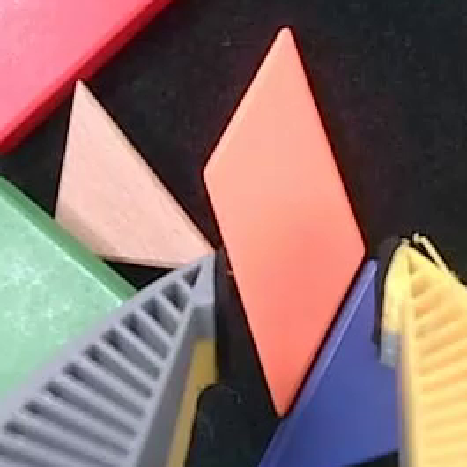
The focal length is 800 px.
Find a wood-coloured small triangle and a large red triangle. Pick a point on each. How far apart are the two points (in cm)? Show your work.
Wood-coloured small triangle: pixel (117, 196), depth ≈ 15.0 cm
Large red triangle: pixel (9, 0), depth ≈ 15.9 cm
Offset in the image plane ≈ 4.4 cm
Depth offset = 15.9 - 15.0 = 0.9 cm
Total distance = √(offset in the image plane² + depth offset²) = √(4.4² + 0.9²) = 4.5 cm
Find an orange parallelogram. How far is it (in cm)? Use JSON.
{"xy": [286, 212], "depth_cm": 15.2}
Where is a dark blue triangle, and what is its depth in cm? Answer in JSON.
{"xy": [335, 404], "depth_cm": 14.4}
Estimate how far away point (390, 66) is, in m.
0.167
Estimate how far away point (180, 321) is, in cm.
11.0
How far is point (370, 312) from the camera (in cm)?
14.8
